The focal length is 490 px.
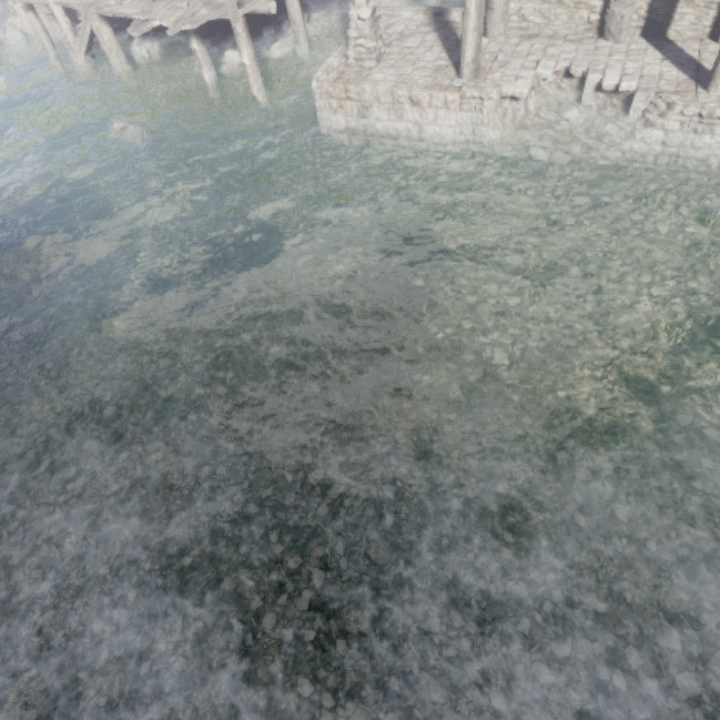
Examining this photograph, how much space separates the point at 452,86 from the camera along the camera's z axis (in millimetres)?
10522

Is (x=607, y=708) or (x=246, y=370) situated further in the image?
(x=246, y=370)

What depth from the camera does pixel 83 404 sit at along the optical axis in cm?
882

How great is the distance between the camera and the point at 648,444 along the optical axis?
7108 mm

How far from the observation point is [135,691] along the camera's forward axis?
6070 millimetres

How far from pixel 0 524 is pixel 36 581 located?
130 cm

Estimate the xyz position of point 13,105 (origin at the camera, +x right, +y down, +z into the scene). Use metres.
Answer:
(-13.78, -10.12, 17.89)

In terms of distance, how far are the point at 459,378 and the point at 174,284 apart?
645cm

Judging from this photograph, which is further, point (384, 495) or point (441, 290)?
point (441, 290)

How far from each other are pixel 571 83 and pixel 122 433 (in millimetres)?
11618

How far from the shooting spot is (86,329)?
9.99 meters

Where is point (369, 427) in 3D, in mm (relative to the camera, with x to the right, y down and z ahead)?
(119, 1020, 7827)

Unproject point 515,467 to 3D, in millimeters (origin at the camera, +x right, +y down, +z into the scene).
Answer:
(2135, 1458, 7147)

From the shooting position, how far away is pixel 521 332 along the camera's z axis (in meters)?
8.41

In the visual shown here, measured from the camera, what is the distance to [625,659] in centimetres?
580

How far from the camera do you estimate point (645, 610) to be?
19.8 ft

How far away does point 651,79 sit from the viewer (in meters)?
9.77

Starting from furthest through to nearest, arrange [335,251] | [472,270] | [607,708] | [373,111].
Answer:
[373,111], [335,251], [472,270], [607,708]

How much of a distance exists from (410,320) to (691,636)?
554cm

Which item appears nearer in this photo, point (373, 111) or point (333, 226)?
point (333, 226)

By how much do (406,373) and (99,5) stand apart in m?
16.3

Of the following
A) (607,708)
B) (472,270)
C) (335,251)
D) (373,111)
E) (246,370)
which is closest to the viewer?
(607,708)

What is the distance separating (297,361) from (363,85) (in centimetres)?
695
